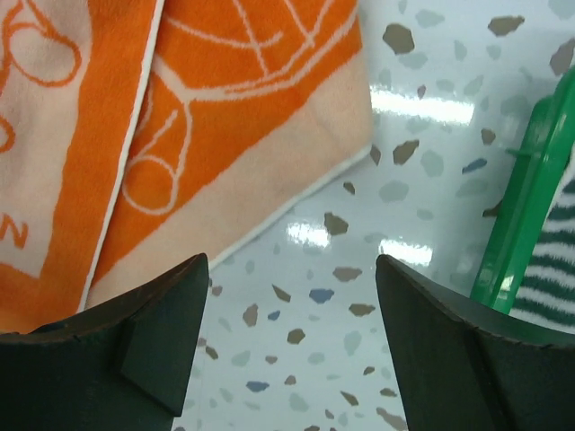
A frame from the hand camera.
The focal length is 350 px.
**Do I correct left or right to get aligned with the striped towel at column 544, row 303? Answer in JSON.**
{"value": "right"}

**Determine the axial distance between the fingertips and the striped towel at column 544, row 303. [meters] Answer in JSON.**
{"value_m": 0.019}

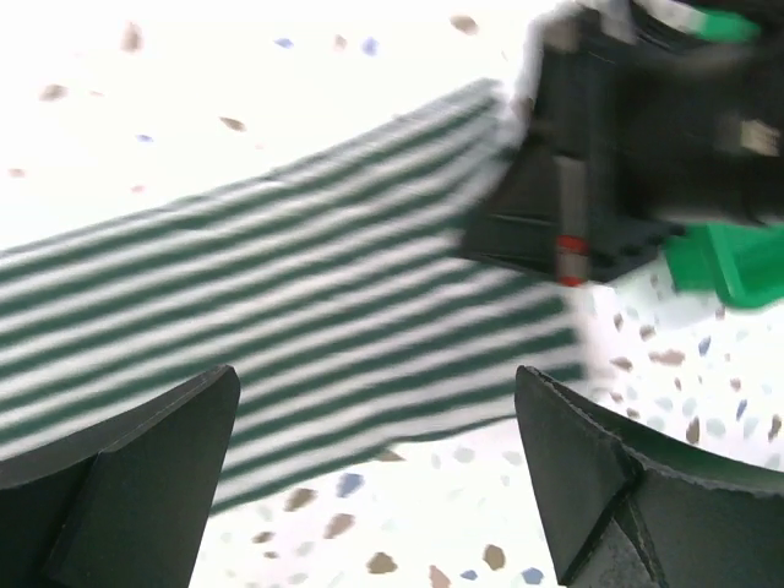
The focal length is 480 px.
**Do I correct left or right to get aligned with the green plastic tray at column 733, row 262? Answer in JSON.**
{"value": "right"}

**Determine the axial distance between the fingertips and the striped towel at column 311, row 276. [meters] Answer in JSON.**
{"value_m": 0.135}

